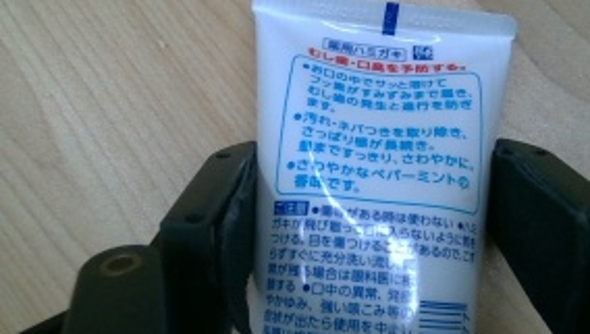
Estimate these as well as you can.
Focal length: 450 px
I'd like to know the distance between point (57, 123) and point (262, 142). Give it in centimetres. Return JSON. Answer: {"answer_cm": 6.0}
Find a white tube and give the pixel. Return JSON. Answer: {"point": [372, 193]}
